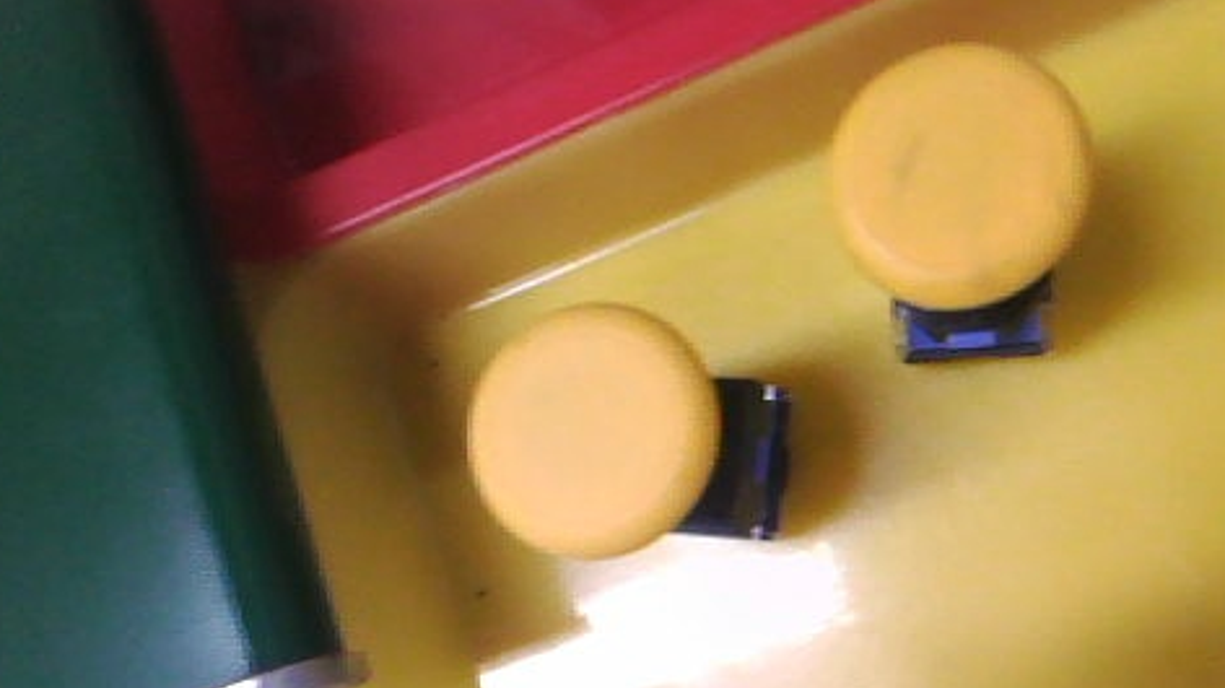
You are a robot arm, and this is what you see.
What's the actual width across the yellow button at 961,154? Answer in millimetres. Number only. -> 37
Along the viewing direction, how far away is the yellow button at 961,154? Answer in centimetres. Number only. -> 18.3
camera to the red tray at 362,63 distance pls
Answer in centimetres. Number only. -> 28.2
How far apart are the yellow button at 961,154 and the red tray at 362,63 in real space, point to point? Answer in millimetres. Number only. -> 161
